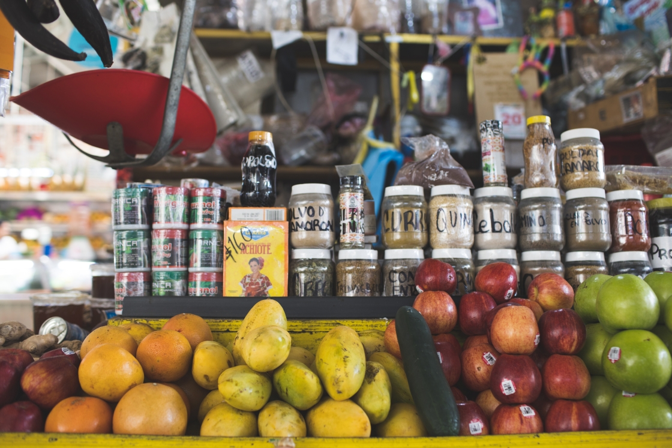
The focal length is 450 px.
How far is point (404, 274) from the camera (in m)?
1.37
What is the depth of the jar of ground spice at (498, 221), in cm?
142.4
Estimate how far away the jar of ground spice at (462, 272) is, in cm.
136.3
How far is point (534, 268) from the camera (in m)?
1.38
